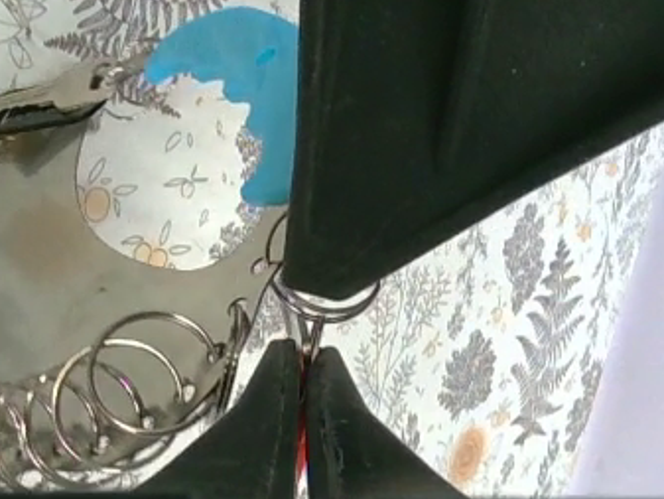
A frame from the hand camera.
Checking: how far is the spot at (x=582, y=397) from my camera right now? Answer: 638 millimeters
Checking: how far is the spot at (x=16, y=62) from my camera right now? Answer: 256 millimeters
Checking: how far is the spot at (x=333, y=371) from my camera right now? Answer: 126 millimeters
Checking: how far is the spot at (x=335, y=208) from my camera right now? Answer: 126 millimeters
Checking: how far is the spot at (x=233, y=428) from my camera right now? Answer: 98 millimeters
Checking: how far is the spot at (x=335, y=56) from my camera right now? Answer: 114 millimeters
